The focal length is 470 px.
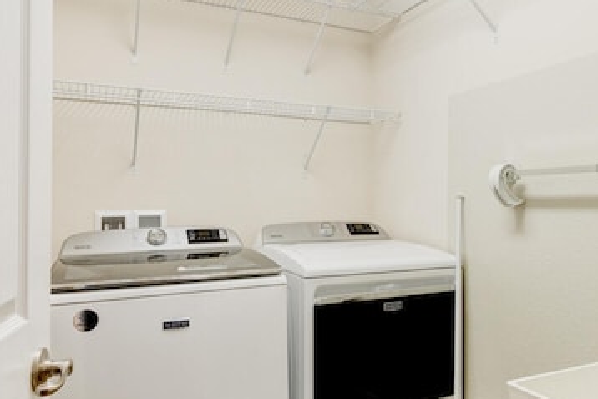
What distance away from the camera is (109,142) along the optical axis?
2.18m

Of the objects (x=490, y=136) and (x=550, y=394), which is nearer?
(x=550, y=394)

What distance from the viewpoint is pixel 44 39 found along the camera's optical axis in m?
0.87

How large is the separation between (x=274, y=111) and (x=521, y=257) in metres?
1.35

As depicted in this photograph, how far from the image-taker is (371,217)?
2685 millimetres

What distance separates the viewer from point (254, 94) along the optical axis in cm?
242

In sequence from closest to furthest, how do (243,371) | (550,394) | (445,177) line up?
(550,394) → (243,371) → (445,177)

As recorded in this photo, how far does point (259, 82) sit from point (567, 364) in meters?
1.84

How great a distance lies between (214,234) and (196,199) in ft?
0.85

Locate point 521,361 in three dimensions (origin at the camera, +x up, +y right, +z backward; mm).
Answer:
(-601, 832, -1685)

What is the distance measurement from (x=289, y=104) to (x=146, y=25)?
75 centimetres

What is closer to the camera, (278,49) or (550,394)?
(550,394)

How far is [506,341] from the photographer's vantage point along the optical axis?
1.75 m

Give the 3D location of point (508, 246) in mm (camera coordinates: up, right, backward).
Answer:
(-179, 811, -1744)

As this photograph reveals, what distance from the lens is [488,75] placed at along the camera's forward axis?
1.86 meters

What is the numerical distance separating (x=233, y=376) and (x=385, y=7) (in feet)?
6.27

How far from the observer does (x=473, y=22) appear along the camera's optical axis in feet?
6.39

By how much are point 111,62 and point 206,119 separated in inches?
18.7

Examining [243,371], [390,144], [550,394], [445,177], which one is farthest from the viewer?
[390,144]

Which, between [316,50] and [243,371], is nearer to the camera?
[243,371]

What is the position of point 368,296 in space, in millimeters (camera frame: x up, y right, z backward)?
(-370, 272, -1789)

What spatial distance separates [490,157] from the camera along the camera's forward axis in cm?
183

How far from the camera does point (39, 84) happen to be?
0.85 m
